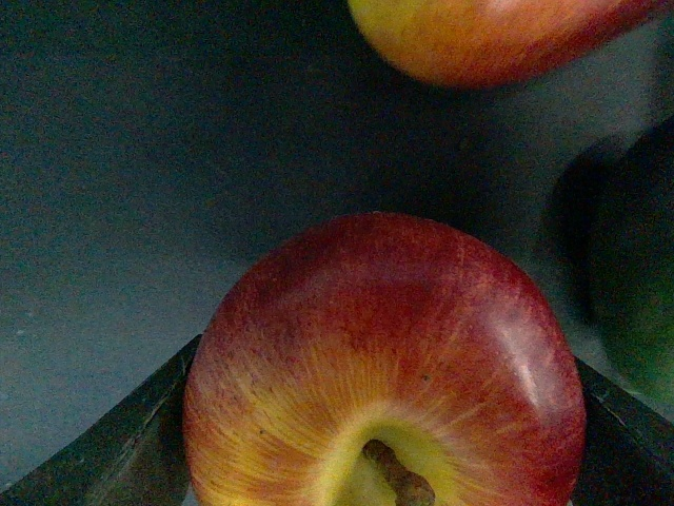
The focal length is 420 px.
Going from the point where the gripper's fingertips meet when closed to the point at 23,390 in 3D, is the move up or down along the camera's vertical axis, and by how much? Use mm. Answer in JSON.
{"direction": "down", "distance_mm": 24}

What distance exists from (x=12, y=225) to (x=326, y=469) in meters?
0.14

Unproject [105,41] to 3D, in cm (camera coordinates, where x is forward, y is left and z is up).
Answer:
(14.0, 7.8, 7.3)

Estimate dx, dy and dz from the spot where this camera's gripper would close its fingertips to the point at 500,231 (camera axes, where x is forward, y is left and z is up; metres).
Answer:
(0.049, -0.050, 0.032)

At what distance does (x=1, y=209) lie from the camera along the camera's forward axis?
0.465 ft

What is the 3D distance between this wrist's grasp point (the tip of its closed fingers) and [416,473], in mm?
35

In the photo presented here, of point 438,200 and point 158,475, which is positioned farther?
point 438,200

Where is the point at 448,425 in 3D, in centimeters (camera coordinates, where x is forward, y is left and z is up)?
(6.4, -1.7, -2.6)

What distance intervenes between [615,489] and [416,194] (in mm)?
101

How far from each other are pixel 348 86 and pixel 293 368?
0.11 m

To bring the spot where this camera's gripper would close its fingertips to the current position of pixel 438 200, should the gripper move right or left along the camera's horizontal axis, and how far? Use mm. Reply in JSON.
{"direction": "right", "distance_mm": 28}

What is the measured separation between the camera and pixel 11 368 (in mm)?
145

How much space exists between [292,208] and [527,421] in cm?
10.2

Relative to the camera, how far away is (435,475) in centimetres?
6.7

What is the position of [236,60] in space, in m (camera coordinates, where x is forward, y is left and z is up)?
(0.142, 0.034, 0.067)

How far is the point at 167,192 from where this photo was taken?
0.14 m

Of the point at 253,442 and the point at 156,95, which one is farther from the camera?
the point at 156,95

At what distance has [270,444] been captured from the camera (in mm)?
65

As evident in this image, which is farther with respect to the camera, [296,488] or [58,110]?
[58,110]

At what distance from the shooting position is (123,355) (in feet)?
0.48

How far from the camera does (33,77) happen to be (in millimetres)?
139

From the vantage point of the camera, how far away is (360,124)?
14.5cm

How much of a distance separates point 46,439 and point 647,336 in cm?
19.4

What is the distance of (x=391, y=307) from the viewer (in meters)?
0.06

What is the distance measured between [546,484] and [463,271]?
0.118 ft
